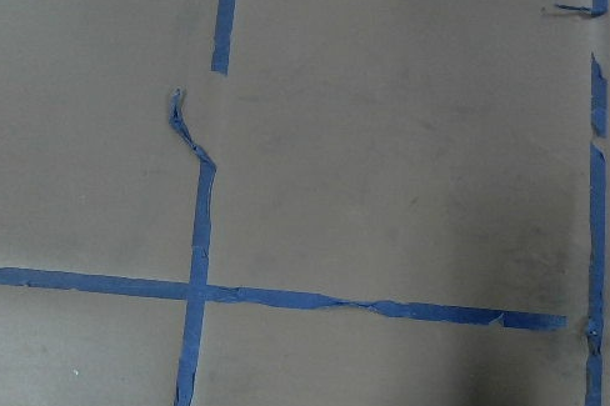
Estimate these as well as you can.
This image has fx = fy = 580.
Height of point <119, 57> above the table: 0.0 cm
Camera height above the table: 33.6 cm
